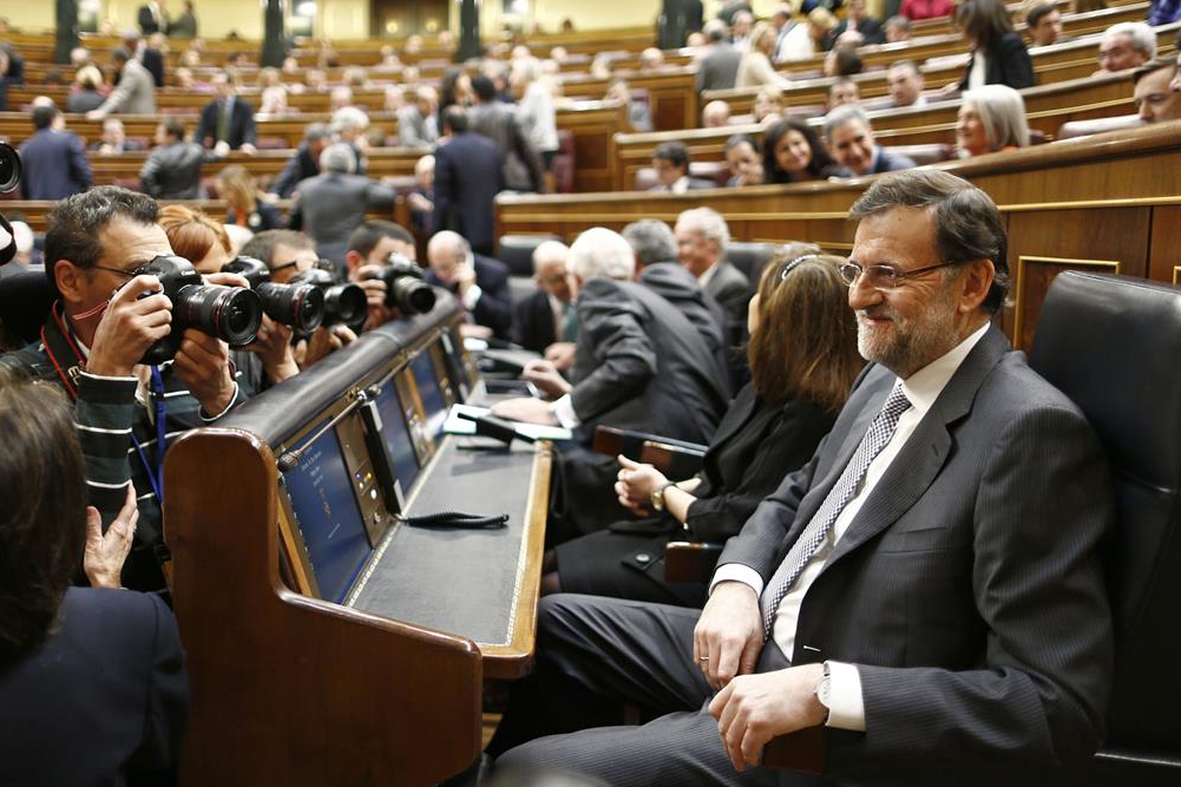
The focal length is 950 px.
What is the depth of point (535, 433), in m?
2.492
